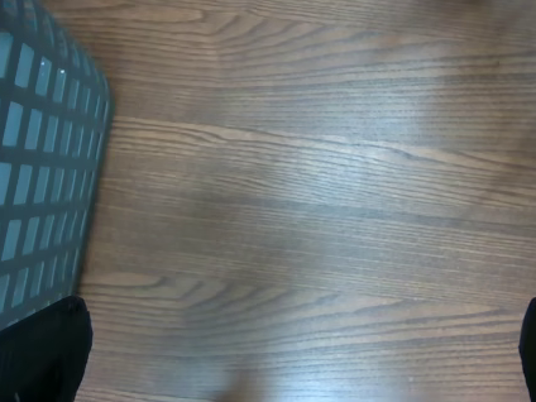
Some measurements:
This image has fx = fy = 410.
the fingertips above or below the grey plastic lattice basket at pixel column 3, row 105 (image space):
below
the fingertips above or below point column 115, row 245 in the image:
below
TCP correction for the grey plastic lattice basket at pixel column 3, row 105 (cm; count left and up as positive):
+16.7, +0.6
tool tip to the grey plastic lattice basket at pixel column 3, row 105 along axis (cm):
15.3
